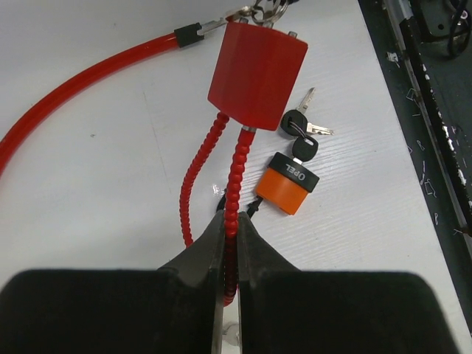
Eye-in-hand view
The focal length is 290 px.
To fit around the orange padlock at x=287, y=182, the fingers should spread 0.041 meters.
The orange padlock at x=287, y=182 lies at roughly 0.252 meters from the camera.
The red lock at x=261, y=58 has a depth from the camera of 0.089 meters.
